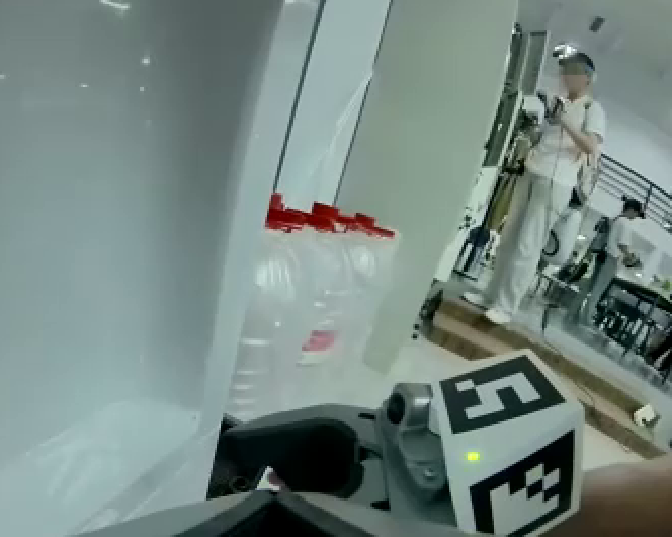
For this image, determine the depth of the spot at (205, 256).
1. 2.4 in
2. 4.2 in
2
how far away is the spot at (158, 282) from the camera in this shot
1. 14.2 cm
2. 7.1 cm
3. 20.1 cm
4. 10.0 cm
4
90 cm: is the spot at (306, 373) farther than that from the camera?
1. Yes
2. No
2
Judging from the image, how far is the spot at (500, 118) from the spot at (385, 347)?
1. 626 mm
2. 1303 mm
2
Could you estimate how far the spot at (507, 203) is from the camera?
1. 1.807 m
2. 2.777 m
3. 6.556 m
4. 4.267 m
2
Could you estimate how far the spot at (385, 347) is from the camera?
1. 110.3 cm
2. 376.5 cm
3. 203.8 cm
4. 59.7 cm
1
